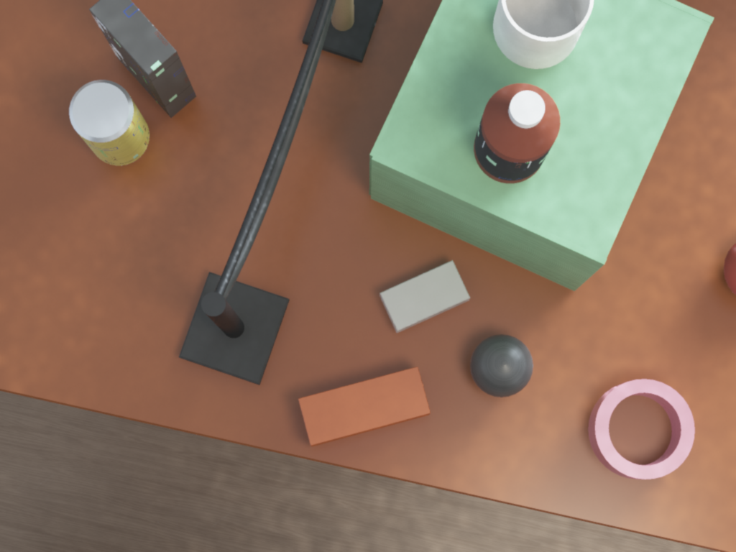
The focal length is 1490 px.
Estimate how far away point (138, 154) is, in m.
1.624
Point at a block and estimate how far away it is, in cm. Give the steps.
Location: (364, 406)
Endpoints: (305, 422), (424, 390)
Apparent span = √((424 - 305)² + (422 - 390)²) = 123 px
Actual span ≈ 12.9 cm
Depth = focal length × actual span / apparent span = 1490 × 12.9 / 123 = 156.3 cm
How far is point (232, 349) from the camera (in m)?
1.599
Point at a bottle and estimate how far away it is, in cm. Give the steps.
Location: (516, 133)
Endpoints: (482, 116), (549, 150)
Apparent span = √((549 - 482)² + (150 - 116)²) = 75 px
Actual span ≈ 6.7 cm
Depth = focal length × actual span / apparent span = 1490 × 6.7 / 75 = 133.1 cm
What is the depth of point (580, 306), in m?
1.622
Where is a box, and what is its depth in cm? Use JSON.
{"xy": [144, 53], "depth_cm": 147.6}
